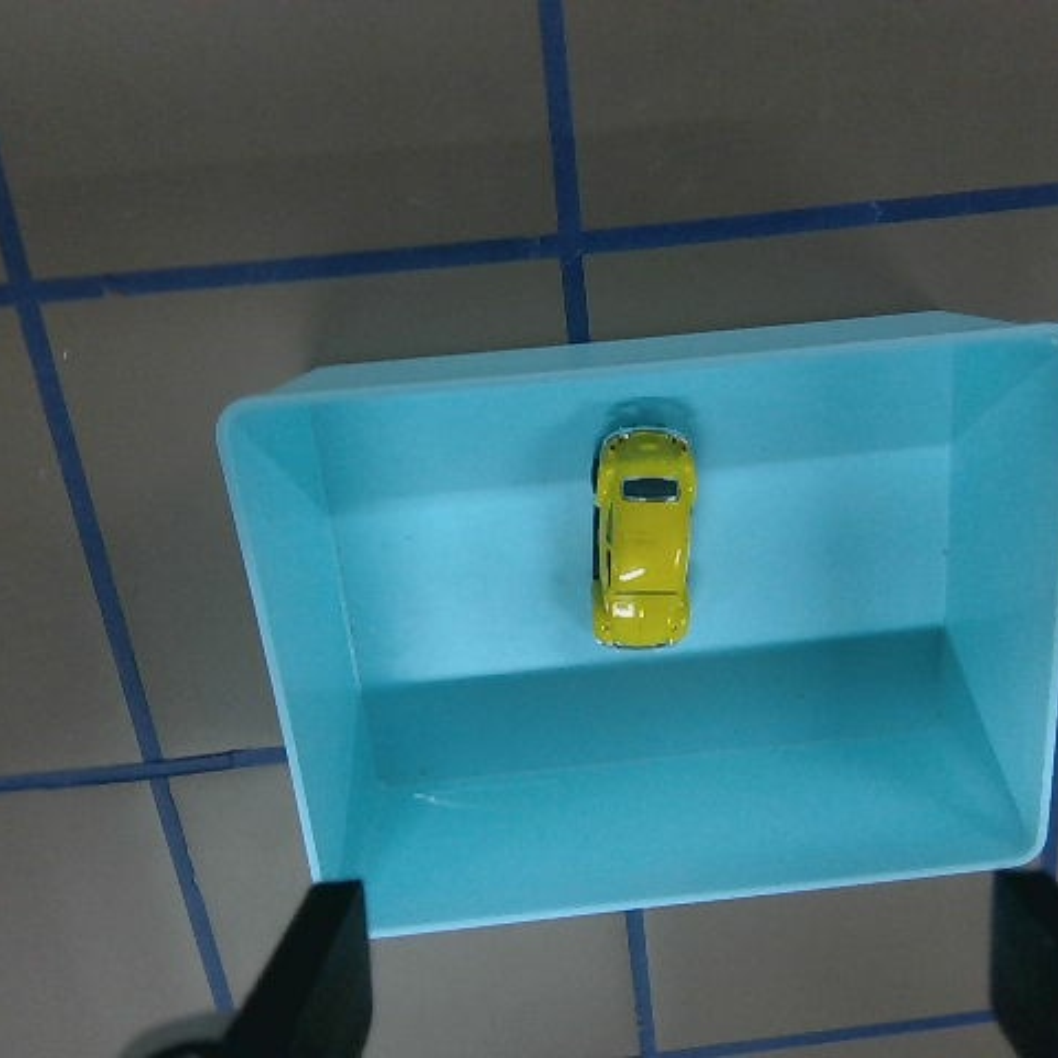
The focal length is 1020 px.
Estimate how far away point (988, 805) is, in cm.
47.8
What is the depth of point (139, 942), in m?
0.563
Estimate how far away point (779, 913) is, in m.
0.580
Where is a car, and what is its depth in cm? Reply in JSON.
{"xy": [644, 468], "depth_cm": 45.9}
